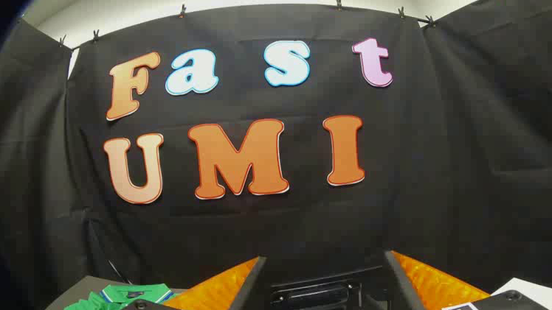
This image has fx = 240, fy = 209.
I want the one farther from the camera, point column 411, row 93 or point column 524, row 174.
point column 411, row 93
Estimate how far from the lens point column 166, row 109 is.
about 975 millimetres
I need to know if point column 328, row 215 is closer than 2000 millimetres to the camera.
yes
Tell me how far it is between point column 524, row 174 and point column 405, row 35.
about 1020 millimetres
